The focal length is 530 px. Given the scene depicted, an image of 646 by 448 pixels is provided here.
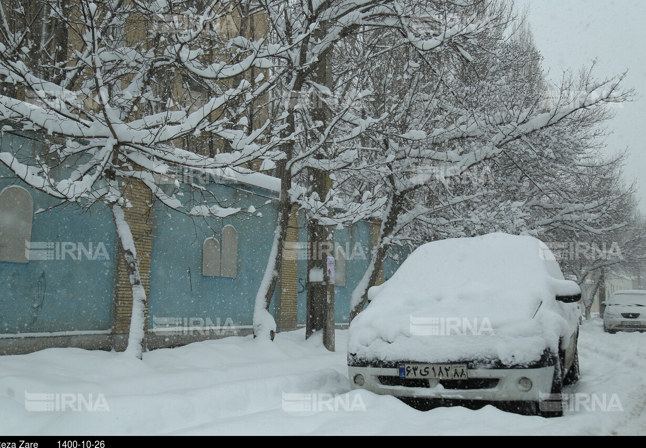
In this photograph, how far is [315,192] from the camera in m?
9.32

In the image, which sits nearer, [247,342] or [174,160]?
[174,160]

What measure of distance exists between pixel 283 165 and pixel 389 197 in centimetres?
309

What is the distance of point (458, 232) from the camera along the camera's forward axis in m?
13.7

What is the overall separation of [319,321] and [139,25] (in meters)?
7.61

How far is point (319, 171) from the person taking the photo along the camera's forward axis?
10.1 metres

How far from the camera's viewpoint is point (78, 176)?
629 centimetres

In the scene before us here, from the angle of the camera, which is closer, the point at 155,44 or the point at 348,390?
the point at 348,390

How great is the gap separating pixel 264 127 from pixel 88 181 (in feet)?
7.13

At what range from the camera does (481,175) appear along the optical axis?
15472mm

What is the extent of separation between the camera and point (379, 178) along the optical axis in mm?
13427

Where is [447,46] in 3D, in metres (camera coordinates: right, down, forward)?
(2.43, -3.45, 10.29)

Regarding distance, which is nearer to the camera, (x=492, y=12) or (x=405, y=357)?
(x=405, y=357)

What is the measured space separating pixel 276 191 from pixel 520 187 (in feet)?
32.3

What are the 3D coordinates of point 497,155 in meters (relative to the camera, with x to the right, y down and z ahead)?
(3.63, -1.43, 10.97)

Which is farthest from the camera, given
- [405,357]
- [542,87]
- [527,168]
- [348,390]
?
[542,87]

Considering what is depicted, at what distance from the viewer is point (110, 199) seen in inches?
252

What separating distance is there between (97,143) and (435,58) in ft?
23.3

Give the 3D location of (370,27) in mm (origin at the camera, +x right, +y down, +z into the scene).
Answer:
(1096, -4548, 12199)

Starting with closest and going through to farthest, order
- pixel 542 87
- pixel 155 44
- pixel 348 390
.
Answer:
pixel 348 390
pixel 155 44
pixel 542 87

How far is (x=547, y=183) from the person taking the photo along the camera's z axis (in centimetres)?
1631

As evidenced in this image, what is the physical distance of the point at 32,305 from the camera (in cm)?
791

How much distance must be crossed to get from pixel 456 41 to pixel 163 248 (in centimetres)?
677
